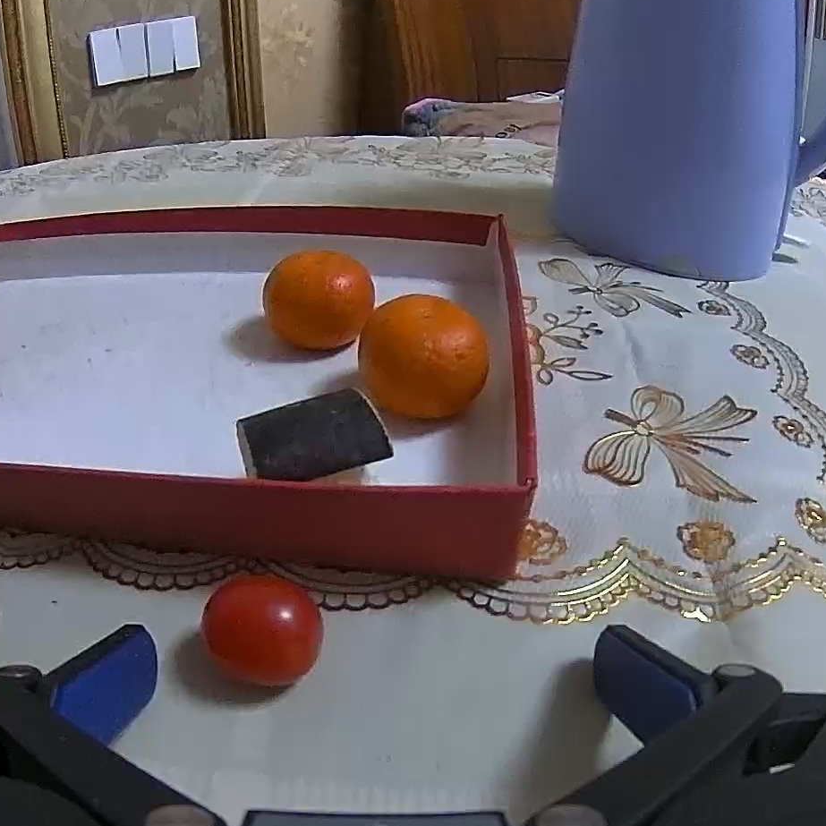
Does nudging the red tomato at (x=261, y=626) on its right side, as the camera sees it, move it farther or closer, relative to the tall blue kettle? farther
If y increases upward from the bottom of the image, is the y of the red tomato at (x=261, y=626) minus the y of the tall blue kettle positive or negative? negative
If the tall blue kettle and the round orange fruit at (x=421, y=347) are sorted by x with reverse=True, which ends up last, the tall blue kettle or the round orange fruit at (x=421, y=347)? the round orange fruit
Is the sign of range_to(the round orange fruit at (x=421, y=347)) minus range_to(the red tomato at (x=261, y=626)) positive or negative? positive
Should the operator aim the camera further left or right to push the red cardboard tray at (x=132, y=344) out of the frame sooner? right
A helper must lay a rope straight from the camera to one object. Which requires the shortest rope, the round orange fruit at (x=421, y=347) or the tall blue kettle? the round orange fruit
